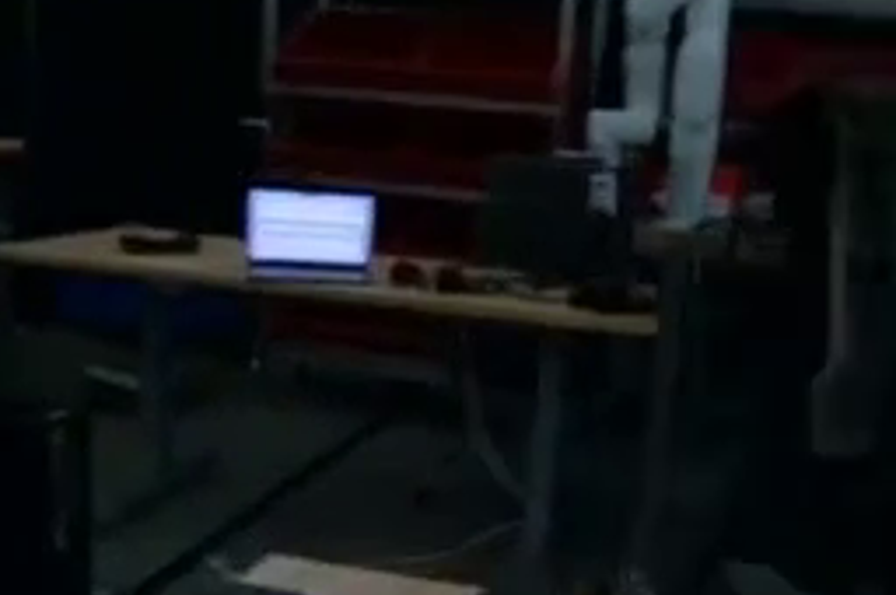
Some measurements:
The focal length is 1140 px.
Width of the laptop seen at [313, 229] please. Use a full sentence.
The width across the laptop seen at [313, 229] works out to 0.32 meters.

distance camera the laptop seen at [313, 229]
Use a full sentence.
The estimated depth of the laptop seen at [313, 229] from the camera is 2.91 meters.

